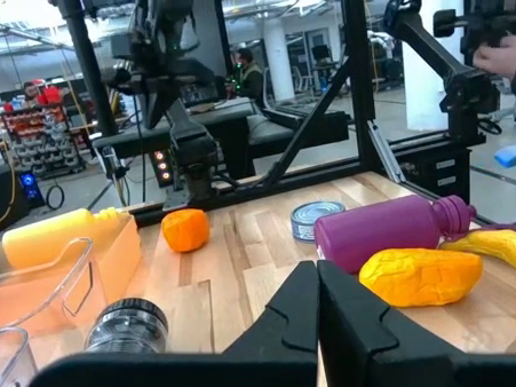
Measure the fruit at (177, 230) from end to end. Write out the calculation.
True size ~ 7.3 cm
Edge pixels: (160, 230), (208, 230)
Size in the image = 208 - 160 = 48 px
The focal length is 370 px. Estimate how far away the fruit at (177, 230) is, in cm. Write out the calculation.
Distance = focal length * true size / size in the image = 370 * 7.3 / 48 = 56.3 cm
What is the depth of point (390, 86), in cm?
457.3
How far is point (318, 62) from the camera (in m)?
4.091
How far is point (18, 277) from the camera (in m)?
0.422
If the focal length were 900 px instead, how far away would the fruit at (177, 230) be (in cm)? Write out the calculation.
Distance = focal length * true size / size in the image = 900 * 7.3 / 48 = 136.9 cm
